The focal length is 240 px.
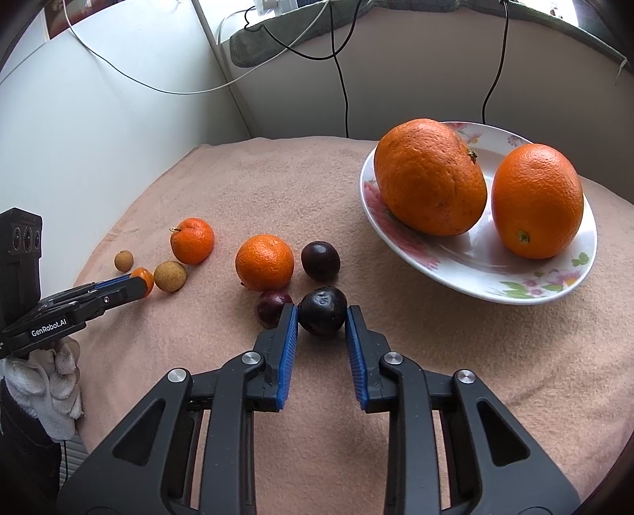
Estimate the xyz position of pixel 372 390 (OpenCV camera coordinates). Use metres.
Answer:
(0.017, 0.045, 0.067)

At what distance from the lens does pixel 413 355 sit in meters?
0.11

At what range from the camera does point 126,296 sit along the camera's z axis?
0.479 ft

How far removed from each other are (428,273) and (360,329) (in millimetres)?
38

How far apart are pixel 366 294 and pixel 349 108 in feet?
1.14

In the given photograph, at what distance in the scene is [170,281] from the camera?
176 millimetres

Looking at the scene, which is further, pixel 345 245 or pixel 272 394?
pixel 345 245

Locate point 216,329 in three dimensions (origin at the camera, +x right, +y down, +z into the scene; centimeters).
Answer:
(-6.9, 5.3, 14.8)

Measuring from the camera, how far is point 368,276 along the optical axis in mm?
146

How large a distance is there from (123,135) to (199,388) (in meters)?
0.42

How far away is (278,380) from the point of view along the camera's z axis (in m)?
0.07

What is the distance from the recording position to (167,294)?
0.18 meters

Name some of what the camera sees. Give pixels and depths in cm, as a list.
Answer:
- dark plum (322,311): 11.0 cm

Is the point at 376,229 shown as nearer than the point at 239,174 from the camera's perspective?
Yes

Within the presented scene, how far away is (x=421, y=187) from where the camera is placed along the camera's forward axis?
0.10m

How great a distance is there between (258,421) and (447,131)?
18.1cm

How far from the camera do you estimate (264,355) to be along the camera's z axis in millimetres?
83
